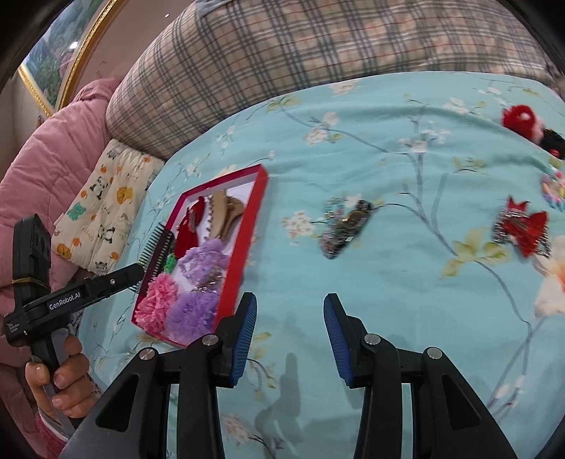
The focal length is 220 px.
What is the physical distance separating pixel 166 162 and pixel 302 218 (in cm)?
59.9

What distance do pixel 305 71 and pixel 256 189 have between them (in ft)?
0.961

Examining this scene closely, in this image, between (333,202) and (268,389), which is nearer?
(268,389)

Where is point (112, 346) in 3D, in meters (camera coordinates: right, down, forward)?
(-0.357, 0.216, 0.305)

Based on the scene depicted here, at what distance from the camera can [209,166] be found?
43.3cm

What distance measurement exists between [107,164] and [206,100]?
0.391 metres

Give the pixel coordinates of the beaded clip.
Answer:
(344, 226)

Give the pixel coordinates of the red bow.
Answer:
(523, 229)

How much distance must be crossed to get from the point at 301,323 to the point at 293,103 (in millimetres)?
387

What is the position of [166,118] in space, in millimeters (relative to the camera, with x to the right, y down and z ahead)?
(-333, -347, 472)

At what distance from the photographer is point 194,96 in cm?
42.0

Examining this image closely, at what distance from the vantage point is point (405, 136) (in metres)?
0.237

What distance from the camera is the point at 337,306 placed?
10.3 cm

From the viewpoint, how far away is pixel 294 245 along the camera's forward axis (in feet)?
0.844

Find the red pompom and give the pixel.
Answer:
(520, 118)

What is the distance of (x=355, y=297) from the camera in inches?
7.32

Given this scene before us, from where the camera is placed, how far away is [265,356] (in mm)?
186

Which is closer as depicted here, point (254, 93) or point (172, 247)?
point (172, 247)

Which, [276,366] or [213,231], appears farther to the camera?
[213,231]

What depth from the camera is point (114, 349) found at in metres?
0.297
